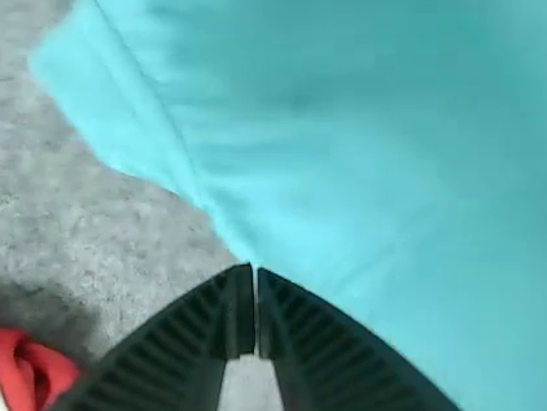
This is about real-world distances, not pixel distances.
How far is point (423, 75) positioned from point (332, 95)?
28 mm

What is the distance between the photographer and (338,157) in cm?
18.9

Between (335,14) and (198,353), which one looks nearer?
(198,353)

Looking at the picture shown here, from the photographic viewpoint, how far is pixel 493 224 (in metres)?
0.194

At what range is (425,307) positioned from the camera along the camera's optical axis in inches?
8.03

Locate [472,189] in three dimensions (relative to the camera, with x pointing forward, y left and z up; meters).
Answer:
(0.190, -0.064, 0.005)

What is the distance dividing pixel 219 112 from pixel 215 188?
24 millimetres

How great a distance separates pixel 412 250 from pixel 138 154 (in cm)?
9.6

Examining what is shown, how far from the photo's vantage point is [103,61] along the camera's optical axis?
0.180m

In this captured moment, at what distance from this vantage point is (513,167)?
187 millimetres

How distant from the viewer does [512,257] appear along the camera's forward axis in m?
0.197

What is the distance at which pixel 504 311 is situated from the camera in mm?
203

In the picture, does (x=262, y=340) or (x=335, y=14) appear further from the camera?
(x=335, y=14)

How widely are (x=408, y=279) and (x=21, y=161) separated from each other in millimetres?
132

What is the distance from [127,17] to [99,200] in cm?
5.8

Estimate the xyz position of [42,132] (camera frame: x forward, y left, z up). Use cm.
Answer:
(18.6, 7.3, 2.3)

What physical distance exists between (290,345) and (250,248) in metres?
0.088

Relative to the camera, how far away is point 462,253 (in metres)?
0.198

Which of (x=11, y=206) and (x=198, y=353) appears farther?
(x=11, y=206)

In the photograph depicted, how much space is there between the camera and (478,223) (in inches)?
7.64

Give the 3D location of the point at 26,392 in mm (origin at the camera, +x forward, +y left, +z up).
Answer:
(174, 71, -53)
